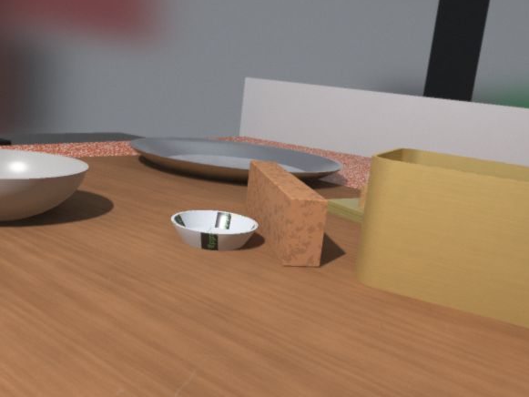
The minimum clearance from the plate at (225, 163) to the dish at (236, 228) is 13.2 cm.
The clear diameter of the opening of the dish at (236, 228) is 4.7 cm.
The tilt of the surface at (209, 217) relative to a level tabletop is 61 degrees.
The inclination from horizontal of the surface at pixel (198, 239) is 59 degrees.
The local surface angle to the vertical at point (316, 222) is 0 degrees.
